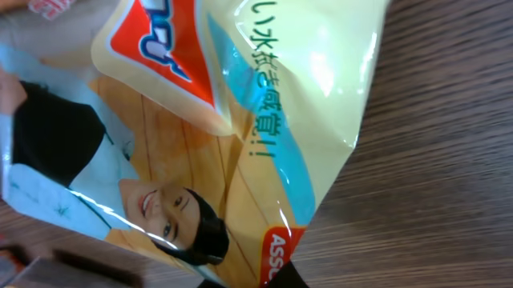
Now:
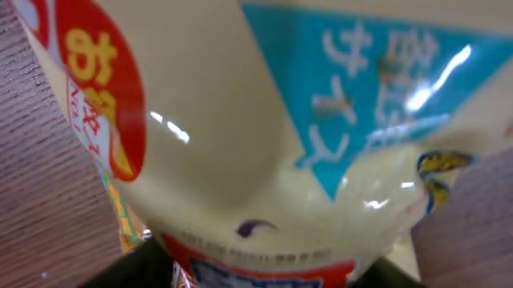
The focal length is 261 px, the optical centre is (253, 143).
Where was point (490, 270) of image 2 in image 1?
out of view
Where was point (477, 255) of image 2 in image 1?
out of view
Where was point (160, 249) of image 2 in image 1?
on the gripper
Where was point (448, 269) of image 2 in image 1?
out of view
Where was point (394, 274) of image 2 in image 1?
on the gripper
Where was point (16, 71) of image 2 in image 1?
out of view
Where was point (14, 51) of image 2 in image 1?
out of view
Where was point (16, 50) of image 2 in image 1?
out of view
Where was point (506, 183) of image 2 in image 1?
out of view
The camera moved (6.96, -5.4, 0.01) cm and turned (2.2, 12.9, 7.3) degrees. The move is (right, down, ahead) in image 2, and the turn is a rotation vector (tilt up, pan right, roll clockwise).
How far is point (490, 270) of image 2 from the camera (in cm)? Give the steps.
Same point in image 1: out of view, so can't triangulate
Depth by eye ≈ 13.0 cm
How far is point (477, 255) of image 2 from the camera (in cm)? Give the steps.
Same point in image 1: out of view, so can't triangulate
Depth by eye ≈ 12.6 cm
